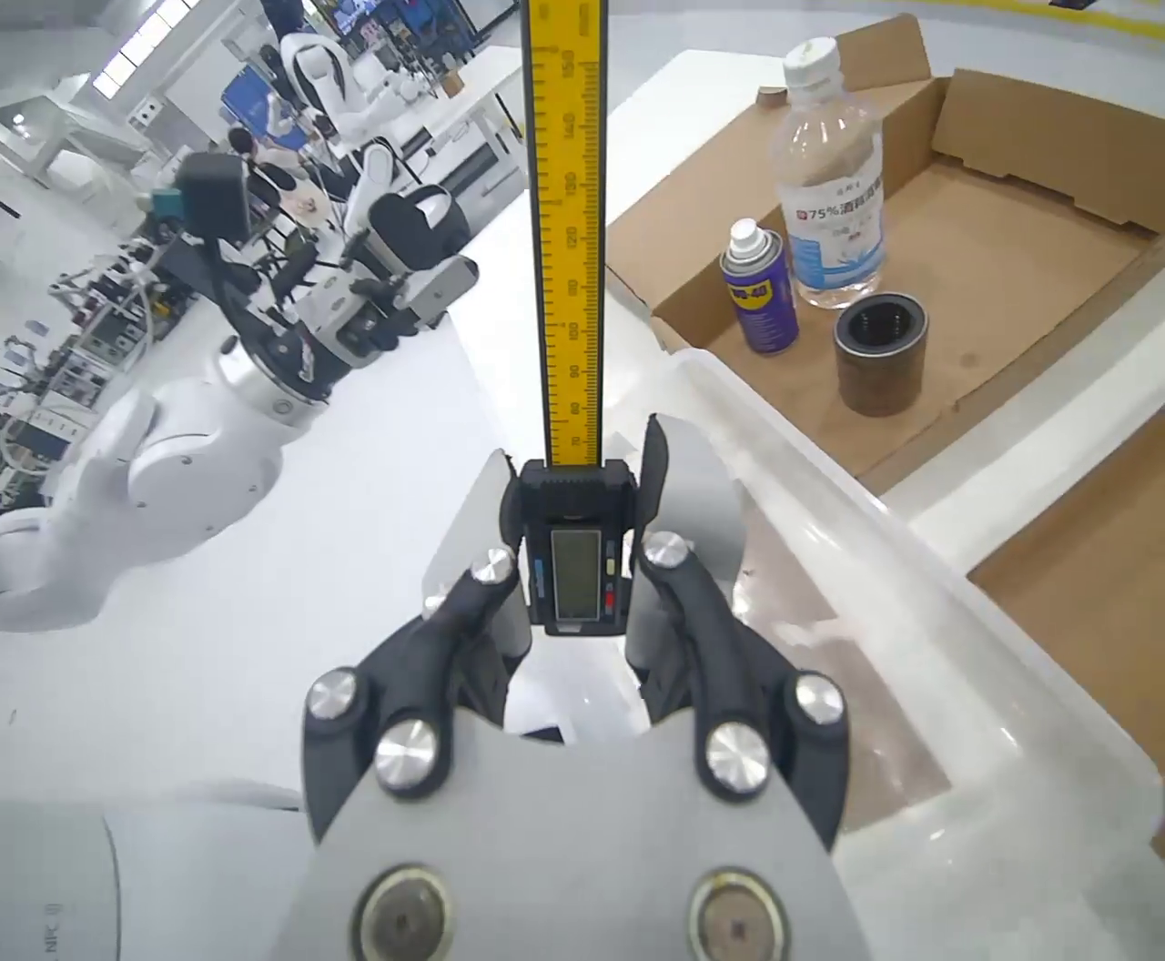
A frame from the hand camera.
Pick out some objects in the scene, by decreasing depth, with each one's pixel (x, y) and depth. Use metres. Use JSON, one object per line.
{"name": "cardboard box", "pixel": [1019, 215], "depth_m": 0.307}
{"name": "blue spray can", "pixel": [754, 266], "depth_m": 0.299}
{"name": "dark metal cylinder", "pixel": [880, 339], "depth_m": 0.280}
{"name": "clear plastic bottle", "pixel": [827, 155], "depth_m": 0.253}
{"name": "translucent plastic tray", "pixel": [989, 792], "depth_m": 0.197}

